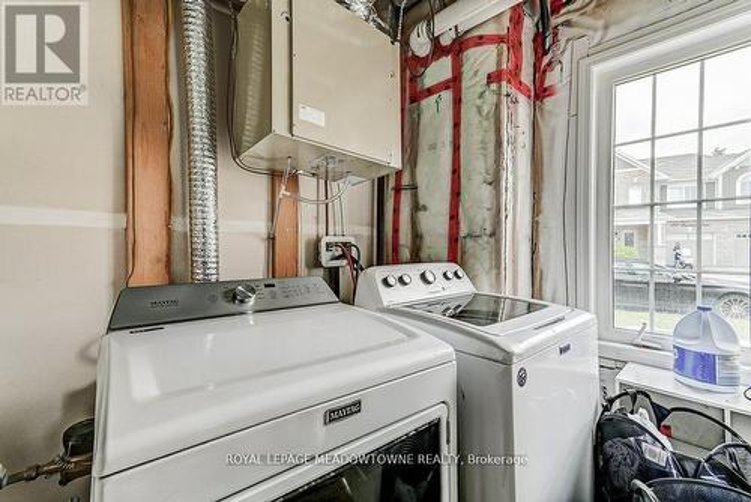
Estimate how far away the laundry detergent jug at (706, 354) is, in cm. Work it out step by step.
Opposite edges: (706, 305), (706, 390)
Actual size ≈ 34.7 cm
Apparent size = 390 − 305 = 85 px
Focal length ≈ 330 px
Depth = focal length × actual size / apparent size = 330 × 34.7 / 85 = 134.7 cm
